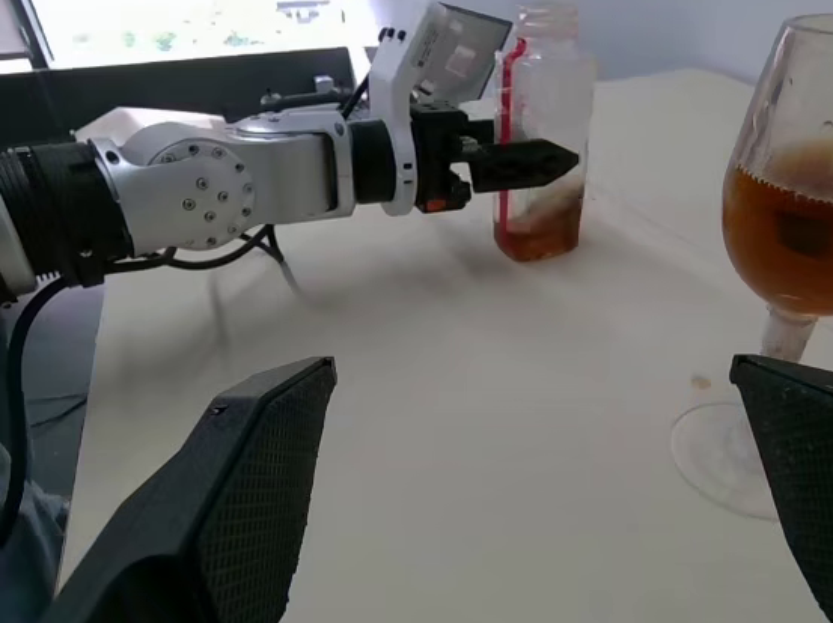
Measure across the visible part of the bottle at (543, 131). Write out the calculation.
Real span ≈ 15.0 cm
Edge pixels: (540, 258), (548, 4)
Apparent span = √((548 - 540)² + (258 - 4)²) = 254 px
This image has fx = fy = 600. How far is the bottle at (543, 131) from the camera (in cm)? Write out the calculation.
Distance from the camera = focal length × real span / apparent span = 600 × 15.0 / 254 = 35.4 cm
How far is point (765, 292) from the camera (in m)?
0.200
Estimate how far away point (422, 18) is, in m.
0.294
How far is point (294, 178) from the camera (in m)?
0.316
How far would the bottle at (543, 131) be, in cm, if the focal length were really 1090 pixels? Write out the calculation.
Distance from the camera = focal length × real span / apparent span = 1090 × 15.0 / 254 = 64.4 cm
